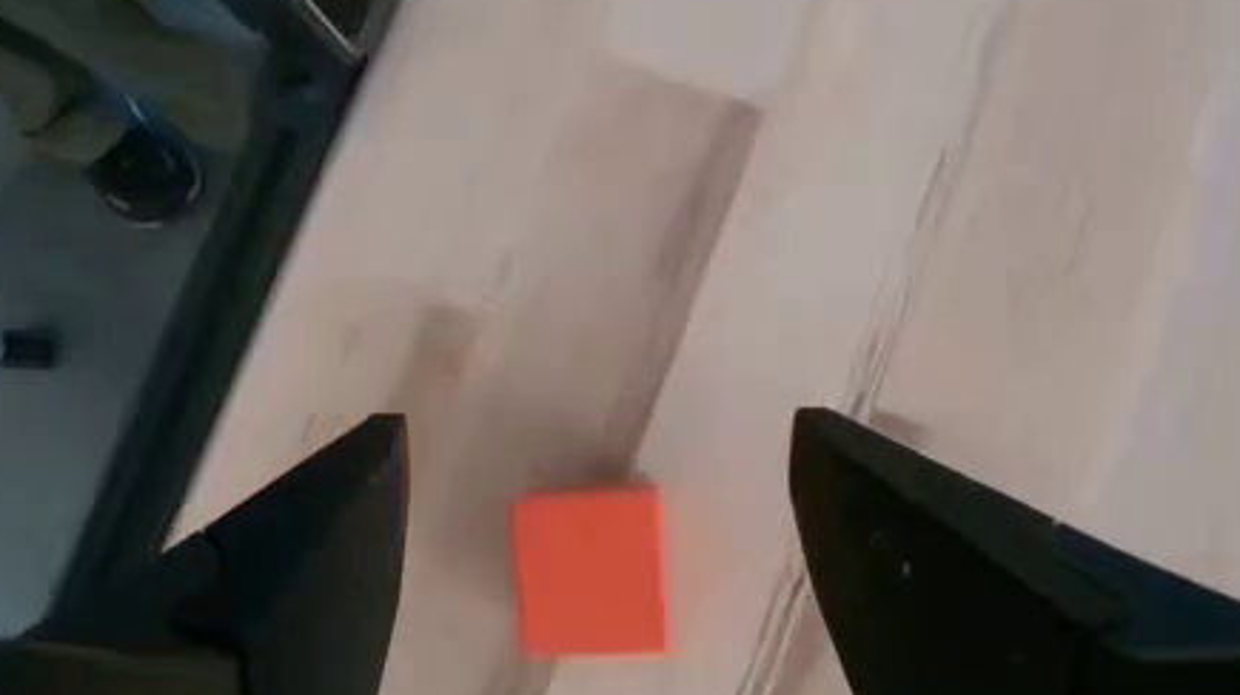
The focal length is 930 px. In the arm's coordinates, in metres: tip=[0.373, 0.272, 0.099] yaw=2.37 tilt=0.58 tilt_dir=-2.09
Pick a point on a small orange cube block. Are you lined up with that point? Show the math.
Small orange cube block: pixel (582, 531)
Going straight down, the gripper lands at: (644, 460)
Gap right in the picture ≈ -0.012 m
Gap up in the picture ≈ -0.014 m
Picture right, in the arm's axes = (cos(yaw), sin(yaw)) = (cos(2.37), sin(2.37)) = (-0.717, 0.697)
Picture up, in the arm's axes = (-sin(yaw), cos(yaw)) = (-0.697, -0.717)
Move = gap right × picture right + gap up × picture up = -0.012 × (-0.717, 0.697) + (-0.014) × (-0.697, -0.717) = (0.018, 0.002) m
Goal = tip + move = (0.373, 0.272) + (0.018, 0.002) = (0.391, 0.274) m
Length of the move = √(0.018² + 0.002²) = 0.018 m
Lined up (within 0.02 m)? 0.018 < 0.02, so yes
